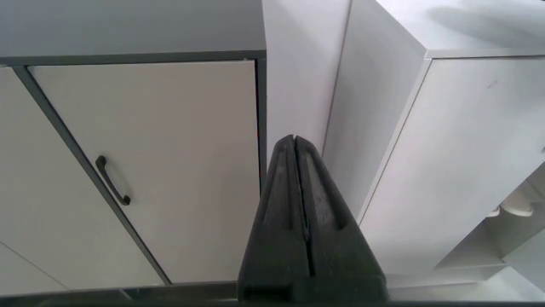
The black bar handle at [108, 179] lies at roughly 0.436 metres from the camera.
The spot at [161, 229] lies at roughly 0.575 metres from the camera.
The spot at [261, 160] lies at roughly 0.458 metres from the camera.
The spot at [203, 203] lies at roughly 0.522 metres from the camera.
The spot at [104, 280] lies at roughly 0.712 metres from the camera.
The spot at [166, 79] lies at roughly 0.347 metres from the camera.
